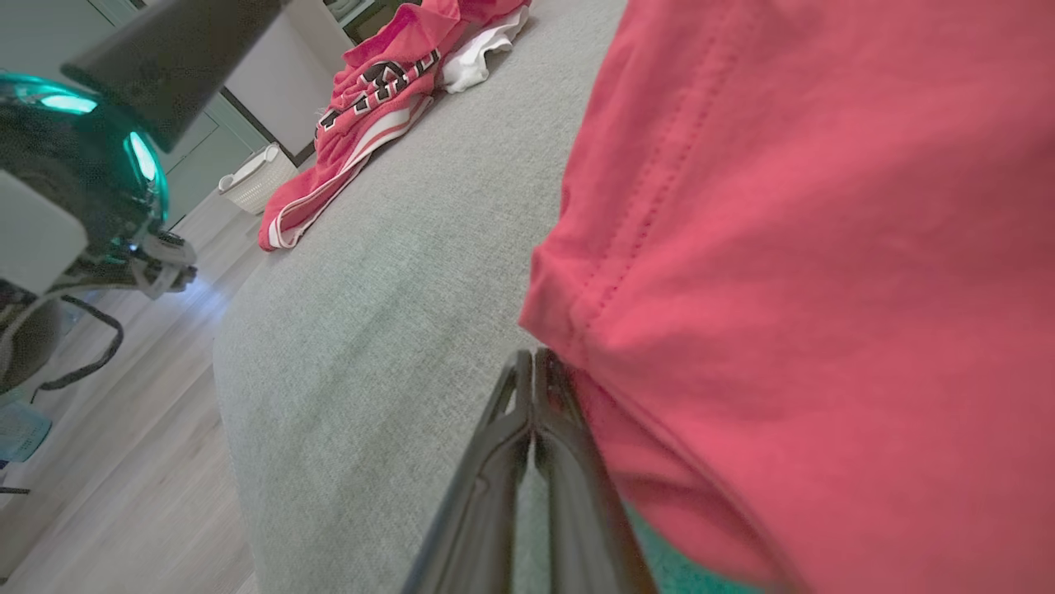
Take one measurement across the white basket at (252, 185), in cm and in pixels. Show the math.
True size ≈ 28.7 cm
Endpoints: (233, 201), (288, 157)
Apparent size = √((288 − 233)² + (201 − 157)²) = 70 px
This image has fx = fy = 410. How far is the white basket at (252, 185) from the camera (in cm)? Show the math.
Depth = focal length × true size ÷ apparent size = 410 × 28.7 ÷ 70 = 168.1 cm
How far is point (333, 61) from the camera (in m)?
1.714
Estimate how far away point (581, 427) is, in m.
0.078
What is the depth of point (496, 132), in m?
0.229
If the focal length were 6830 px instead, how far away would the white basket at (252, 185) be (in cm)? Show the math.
Depth = focal length × true size ÷ apparent size = 6830 × 28.7 ÷ 70 = 2800.3 cm
